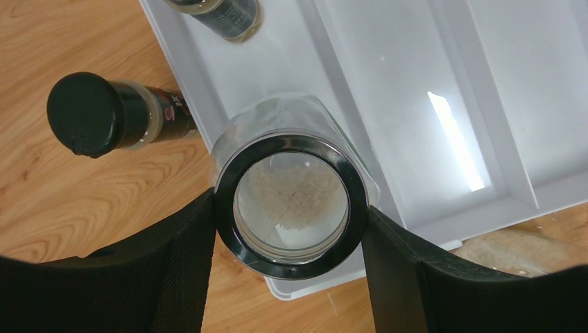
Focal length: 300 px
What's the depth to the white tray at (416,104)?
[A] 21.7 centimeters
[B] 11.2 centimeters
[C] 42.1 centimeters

A

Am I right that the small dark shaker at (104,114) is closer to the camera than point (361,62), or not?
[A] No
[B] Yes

B

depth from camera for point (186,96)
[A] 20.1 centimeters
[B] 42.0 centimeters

A

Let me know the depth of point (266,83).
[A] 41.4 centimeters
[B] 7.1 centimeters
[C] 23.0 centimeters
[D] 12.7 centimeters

C

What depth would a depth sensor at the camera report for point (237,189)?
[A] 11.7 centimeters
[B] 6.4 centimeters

A

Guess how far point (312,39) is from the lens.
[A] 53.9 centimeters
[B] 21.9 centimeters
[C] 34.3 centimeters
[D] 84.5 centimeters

B

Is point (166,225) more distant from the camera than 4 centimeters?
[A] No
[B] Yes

B

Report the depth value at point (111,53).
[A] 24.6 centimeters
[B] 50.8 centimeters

A

